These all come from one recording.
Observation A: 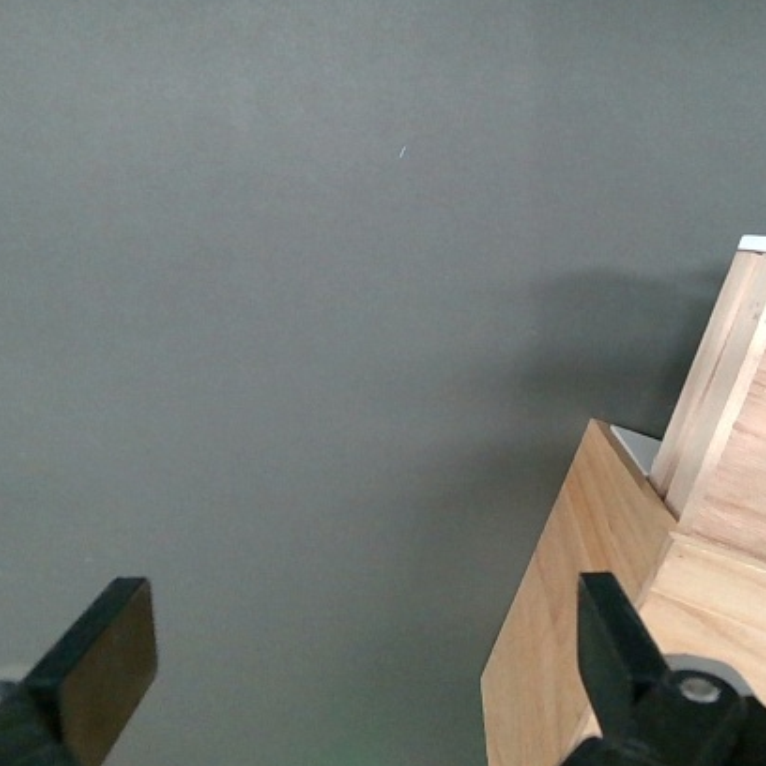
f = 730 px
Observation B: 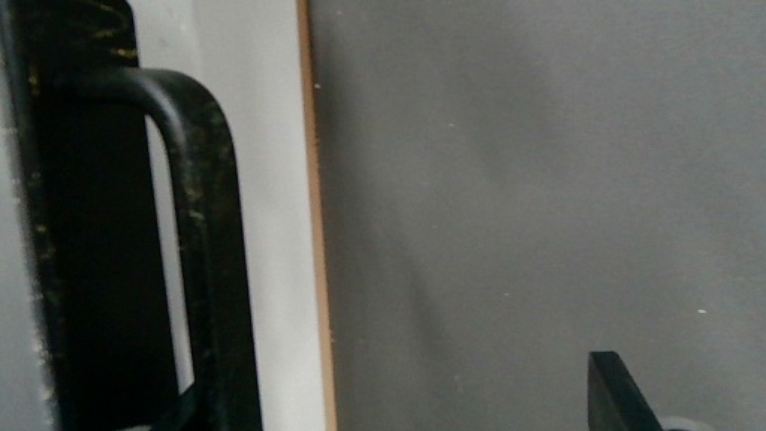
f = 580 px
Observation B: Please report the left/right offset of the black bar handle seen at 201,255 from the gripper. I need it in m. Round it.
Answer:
Left: 0.04m.
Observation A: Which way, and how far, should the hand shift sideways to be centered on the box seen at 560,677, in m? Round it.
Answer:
Right: 0.10m.
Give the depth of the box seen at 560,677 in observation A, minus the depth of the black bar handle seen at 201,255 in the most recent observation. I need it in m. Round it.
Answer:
0.36m.
